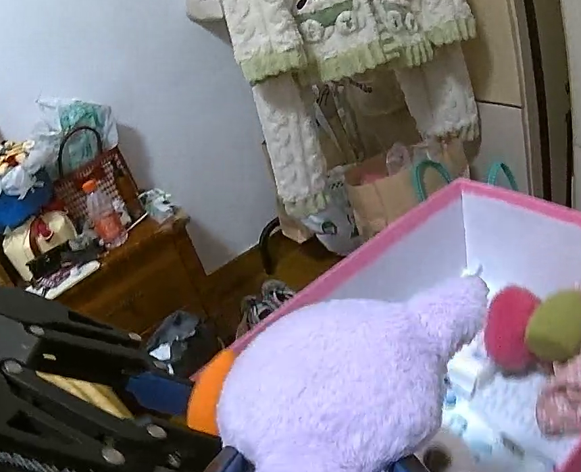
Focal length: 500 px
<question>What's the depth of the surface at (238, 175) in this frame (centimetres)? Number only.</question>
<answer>170.1</answer>
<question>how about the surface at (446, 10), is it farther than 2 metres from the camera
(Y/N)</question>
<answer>N.</answer>
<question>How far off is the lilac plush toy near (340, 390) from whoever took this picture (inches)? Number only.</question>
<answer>4.7</answer>
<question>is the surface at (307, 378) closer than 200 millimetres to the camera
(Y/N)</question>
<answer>Y.</answer>
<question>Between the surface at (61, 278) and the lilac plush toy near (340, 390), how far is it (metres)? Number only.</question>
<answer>1.133</answer>
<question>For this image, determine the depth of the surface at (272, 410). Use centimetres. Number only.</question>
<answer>12.2</answer>
